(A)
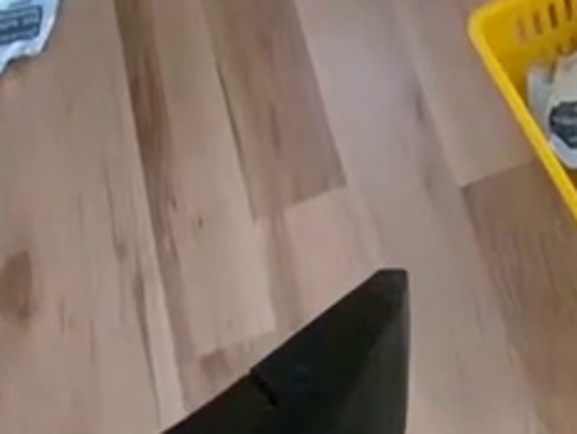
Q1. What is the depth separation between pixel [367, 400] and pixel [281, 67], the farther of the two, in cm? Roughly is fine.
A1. approximately 30 centimeters

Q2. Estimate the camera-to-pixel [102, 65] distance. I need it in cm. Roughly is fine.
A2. approximately 41 centimeters

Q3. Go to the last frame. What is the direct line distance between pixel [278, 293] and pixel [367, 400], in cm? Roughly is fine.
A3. approximately 27 centimeters

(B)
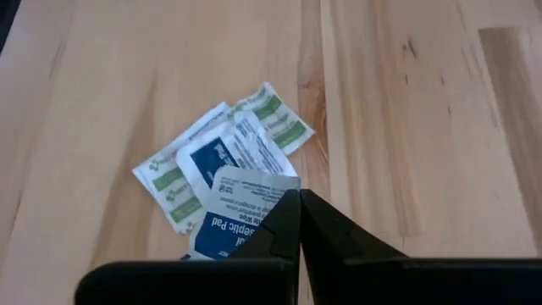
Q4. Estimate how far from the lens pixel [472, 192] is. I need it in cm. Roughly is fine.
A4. approximately 13 centimeters

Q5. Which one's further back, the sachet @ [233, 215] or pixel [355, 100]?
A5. pixel [355, 100]

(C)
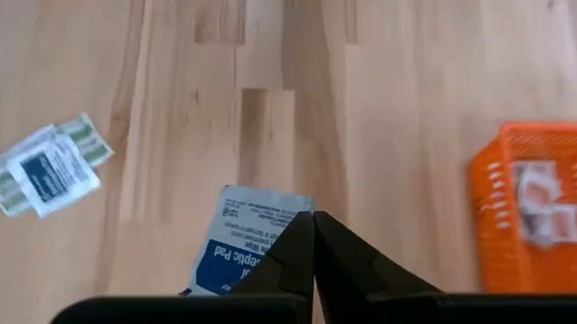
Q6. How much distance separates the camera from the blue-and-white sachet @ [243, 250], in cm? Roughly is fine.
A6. approximately 12 centimeters

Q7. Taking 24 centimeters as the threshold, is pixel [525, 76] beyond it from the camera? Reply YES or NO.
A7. YES

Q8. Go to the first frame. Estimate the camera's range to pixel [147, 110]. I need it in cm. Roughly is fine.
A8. approximately 40 centimeters

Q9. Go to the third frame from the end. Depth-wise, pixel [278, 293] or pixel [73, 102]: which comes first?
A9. pixel [278, 293]

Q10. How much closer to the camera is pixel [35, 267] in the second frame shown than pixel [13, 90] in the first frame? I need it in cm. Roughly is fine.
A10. 28 centimeters

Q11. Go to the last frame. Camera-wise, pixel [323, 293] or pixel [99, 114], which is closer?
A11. pixel [323, 293]

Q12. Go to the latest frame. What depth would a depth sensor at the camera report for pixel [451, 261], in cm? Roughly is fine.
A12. approximately 26 centimeters

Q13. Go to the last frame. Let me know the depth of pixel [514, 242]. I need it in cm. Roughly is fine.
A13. approximately 21 centimeters

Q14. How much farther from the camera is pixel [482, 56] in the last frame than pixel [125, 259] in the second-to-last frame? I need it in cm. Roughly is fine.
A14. 16 centimeters

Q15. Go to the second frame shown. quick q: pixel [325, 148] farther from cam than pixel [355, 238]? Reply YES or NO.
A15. YES

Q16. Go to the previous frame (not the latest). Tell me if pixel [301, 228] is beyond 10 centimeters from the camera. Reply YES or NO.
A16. NO

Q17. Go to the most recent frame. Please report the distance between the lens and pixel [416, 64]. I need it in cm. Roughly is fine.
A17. approximately 30 centimeters

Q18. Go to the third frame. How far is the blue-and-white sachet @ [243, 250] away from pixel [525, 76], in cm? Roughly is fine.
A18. approximately 32 centimeters

